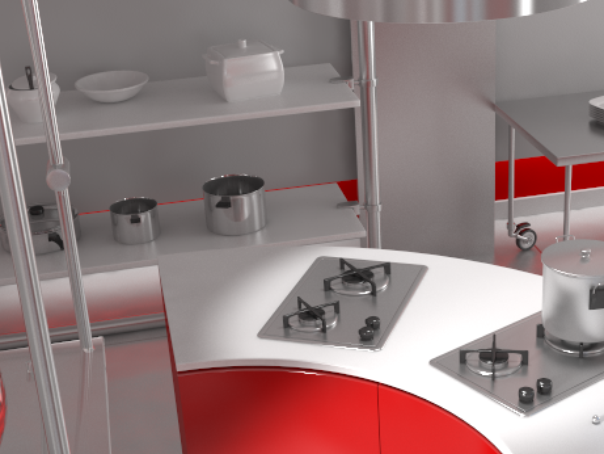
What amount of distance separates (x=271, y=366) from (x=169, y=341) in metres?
0.46

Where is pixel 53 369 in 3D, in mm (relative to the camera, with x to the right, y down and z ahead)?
(-134, 77, 630)

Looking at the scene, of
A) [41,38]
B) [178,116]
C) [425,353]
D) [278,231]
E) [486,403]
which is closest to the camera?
[41,38]

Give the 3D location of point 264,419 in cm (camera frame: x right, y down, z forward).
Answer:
(-9, 44, 264)

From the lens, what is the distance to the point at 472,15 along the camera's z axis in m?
2.09

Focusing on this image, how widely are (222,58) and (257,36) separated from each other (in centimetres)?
47

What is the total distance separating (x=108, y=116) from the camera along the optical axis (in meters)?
4.18

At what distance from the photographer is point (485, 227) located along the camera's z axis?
198 inches

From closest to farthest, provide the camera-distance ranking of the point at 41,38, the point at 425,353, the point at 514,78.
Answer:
the point at 41,38 < the point at 425,353 < the point at 514,78

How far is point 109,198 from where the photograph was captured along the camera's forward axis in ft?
15.6

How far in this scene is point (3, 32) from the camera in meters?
4.43

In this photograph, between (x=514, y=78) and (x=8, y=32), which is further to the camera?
(x=514, y=78)

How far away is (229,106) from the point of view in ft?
13.7

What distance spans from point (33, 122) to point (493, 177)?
1944 mm

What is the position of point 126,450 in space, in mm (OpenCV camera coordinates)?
(-582, 742, 3855)

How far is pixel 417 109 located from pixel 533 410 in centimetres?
261

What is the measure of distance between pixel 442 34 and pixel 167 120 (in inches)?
49.2

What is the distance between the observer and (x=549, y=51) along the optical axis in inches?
191

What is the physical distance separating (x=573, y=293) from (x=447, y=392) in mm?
340

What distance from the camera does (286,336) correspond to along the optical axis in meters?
2.66

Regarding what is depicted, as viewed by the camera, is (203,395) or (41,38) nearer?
(41,38)

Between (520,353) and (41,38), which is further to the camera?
(520,353)

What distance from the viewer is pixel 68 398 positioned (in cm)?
102
